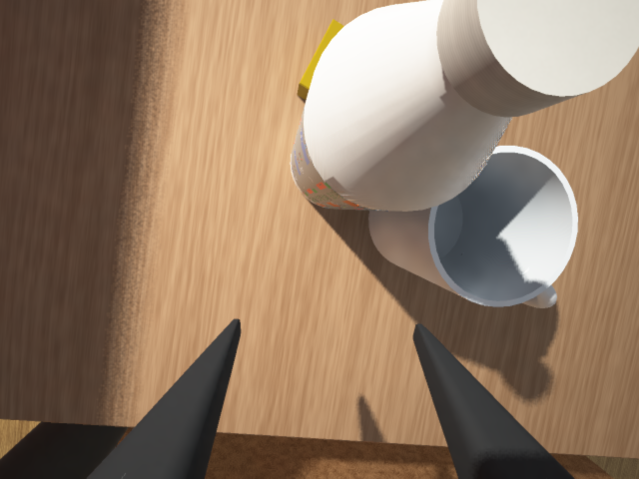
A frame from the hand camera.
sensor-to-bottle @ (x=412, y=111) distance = 8 cm.
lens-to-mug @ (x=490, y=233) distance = 24 cm.
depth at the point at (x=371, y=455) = 76 cm.
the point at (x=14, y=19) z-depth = 23 cm.
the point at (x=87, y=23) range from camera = 23 cm.
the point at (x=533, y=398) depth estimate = 30 cm.
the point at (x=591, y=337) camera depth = 31 cm.
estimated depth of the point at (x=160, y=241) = 25 cm.
